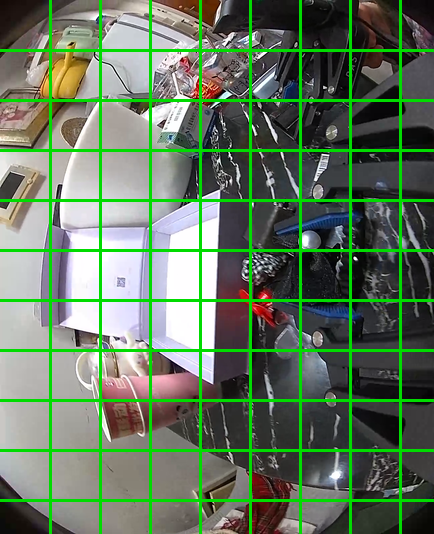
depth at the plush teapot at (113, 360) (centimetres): 30
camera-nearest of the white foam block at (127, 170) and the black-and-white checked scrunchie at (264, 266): black-and-white checked scrunchie
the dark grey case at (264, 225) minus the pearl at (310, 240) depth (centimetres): 9
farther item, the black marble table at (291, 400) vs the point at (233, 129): point at (233, 129)
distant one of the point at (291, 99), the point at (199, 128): point at (199, 128)
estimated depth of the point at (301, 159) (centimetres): 21
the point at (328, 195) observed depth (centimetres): 7
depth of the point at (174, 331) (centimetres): 37
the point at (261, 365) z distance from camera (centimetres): 23
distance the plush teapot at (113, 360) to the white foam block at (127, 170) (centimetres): 35
